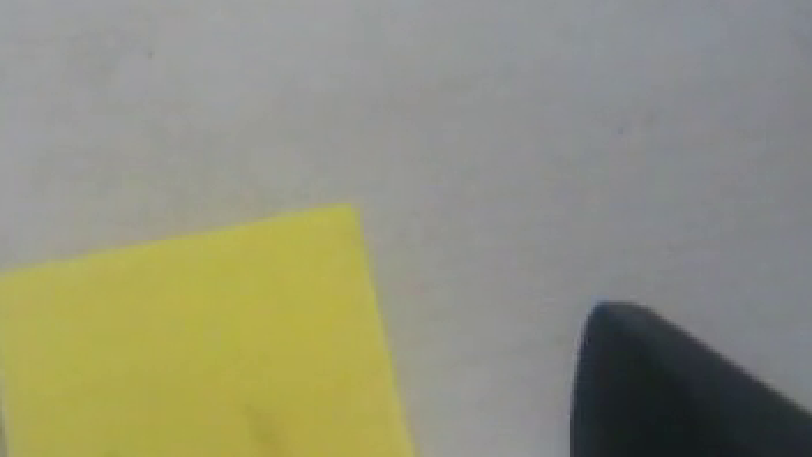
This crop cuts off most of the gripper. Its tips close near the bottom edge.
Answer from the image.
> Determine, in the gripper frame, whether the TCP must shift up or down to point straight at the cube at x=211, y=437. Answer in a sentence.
In the tool frame, pointing straight at the cube at x=211, y=437 requires the gripper to move down.
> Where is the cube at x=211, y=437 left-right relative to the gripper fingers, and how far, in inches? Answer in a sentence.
The left-right offset of the cube at x=211, y=437 with respect to the end effector is 0.4 inches to the left.
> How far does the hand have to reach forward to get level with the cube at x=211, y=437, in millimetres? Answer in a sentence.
The approach-axis offset between the TCP and the cube at x=211, y=437 is 40 millimetres.
